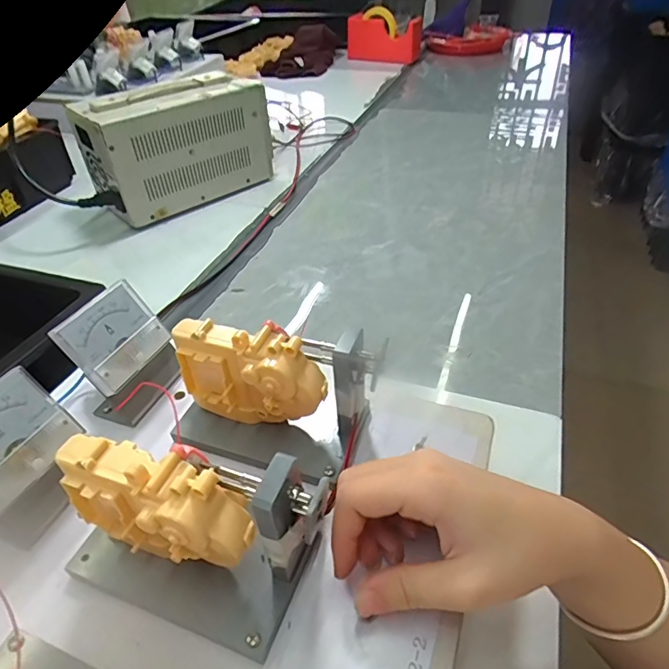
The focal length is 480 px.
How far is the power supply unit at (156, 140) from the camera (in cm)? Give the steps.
Opposite edges: (87, 170), (269, 126)
Real span ~ 28.7 cm
Apparent span = sqrt((269 - 87)**2 + (170 - 126)**2) = 187 px
Depth = focal length * real span / apparent span = 480 * 28.7 / 187 = 73.7 cm
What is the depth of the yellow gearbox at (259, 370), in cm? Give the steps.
Opposite edges: (179, 367), (327, 381)
Real span ~ 9.3 cm
Apparent span = sqrt((327 - 179)**2 + (381 - 367)**2) = 149 px
Depth = focal length * real span / apparent span = 480 * 9.3 / 149 = 30.0 cm
